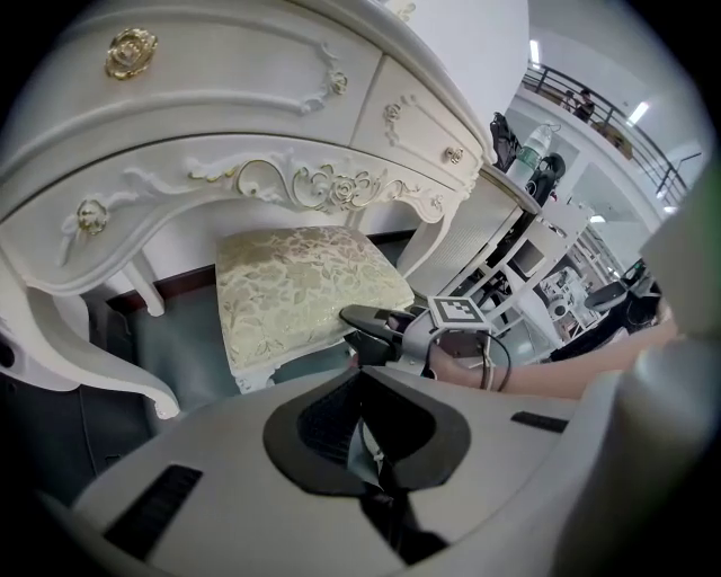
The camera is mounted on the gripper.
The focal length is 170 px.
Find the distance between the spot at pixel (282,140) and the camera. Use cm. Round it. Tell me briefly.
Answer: Its depth is about 12 cm.
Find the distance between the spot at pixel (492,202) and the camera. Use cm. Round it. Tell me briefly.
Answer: Its depth is about 57 cm.
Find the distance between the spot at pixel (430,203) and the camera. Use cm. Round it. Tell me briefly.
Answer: Its depth is about 34 cm.
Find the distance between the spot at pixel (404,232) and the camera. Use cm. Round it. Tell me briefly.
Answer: Its depth is about 132 cm.
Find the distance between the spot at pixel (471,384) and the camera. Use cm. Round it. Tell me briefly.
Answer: Its depth is about 15 cm.
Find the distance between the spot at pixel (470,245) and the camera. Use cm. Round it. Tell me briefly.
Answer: Its depth is about 73 cm.
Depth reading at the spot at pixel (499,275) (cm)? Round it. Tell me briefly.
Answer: I'd estimate 108 cm.
